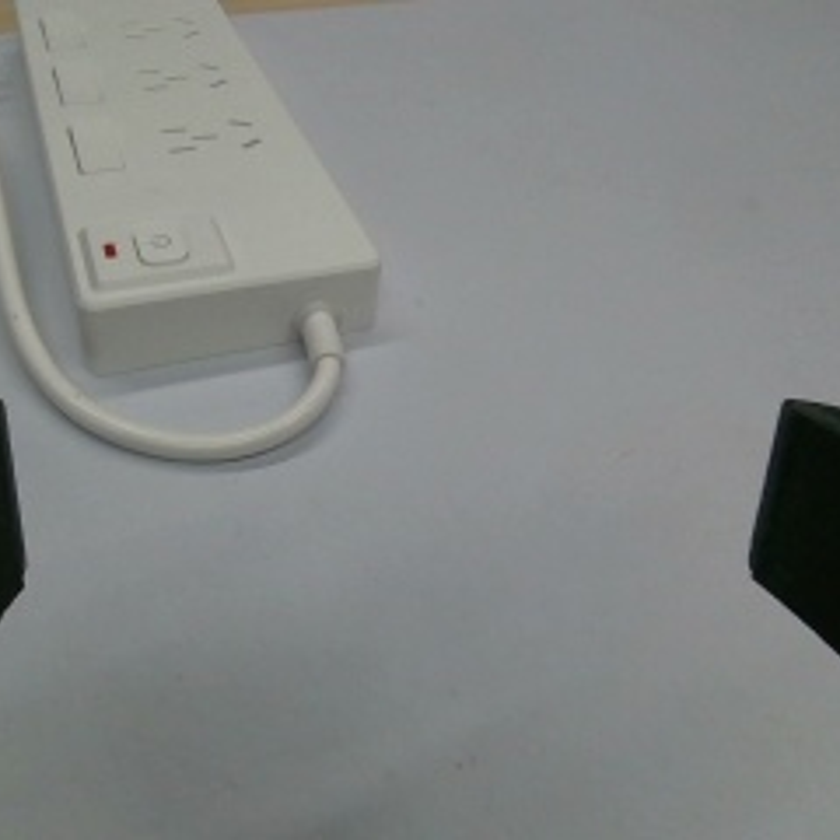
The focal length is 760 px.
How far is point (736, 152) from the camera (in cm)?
33.5
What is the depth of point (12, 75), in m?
0.320
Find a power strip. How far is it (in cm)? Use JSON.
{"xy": [215, 239], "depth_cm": 21.4}
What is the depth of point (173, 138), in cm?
25.2
